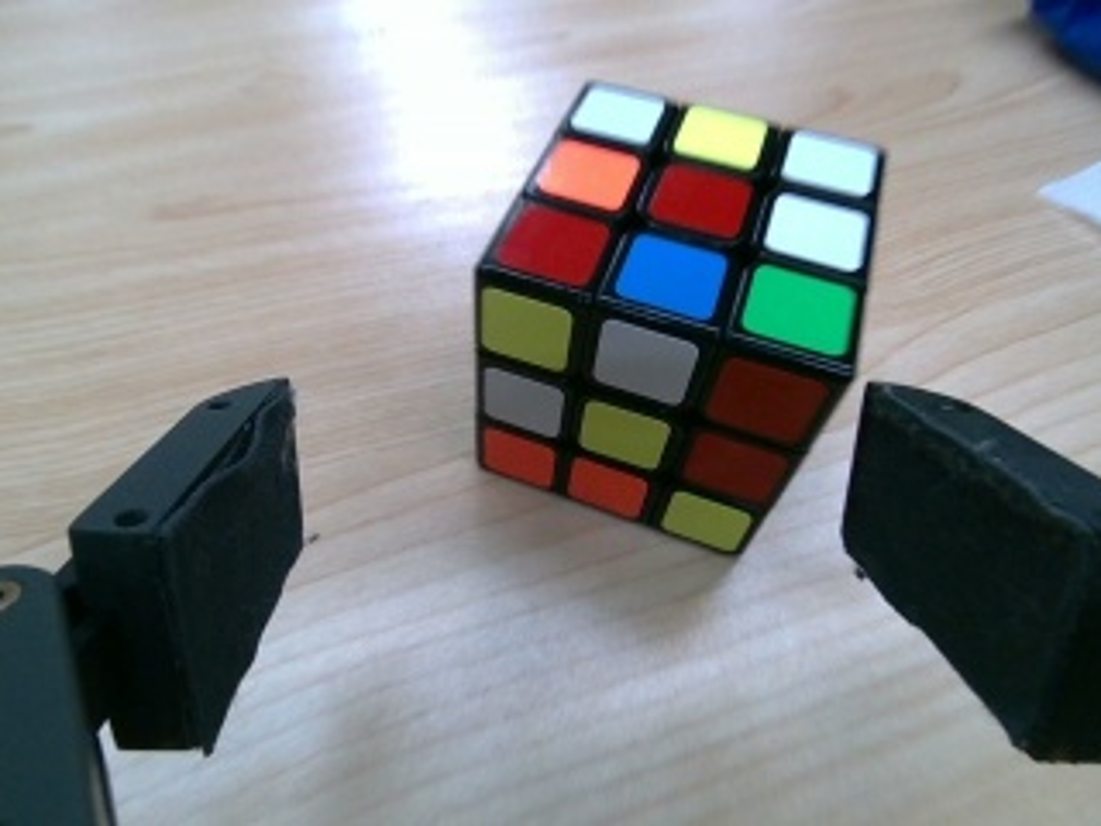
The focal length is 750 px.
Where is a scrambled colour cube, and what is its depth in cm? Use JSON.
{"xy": [672, 311], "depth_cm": 10.5}
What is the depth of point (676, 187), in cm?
10.9
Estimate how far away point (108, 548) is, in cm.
6.9
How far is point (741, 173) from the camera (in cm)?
11.2
